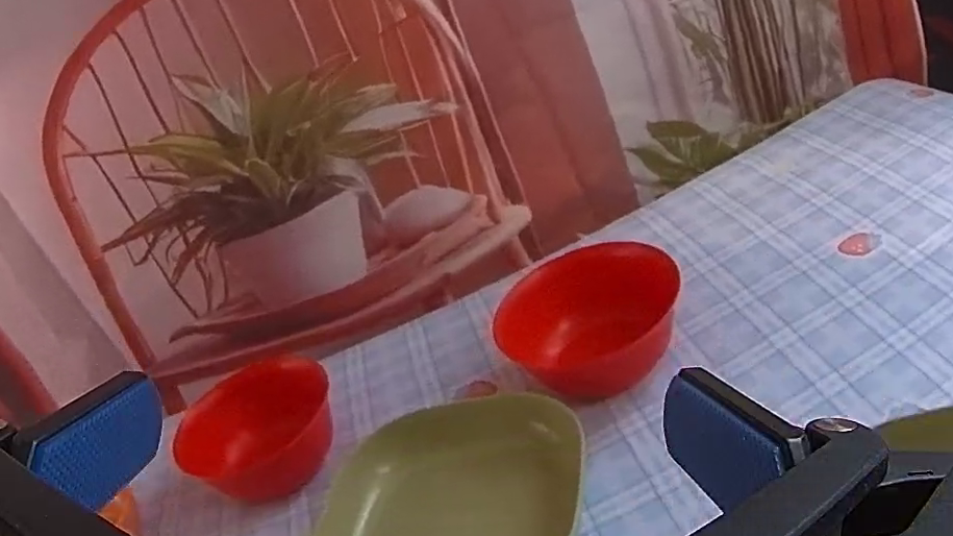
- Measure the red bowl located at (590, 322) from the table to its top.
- 4.8 centimetres.
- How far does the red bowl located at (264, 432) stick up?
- 4.9 centimetres.
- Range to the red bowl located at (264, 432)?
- 52.4 centimetres.
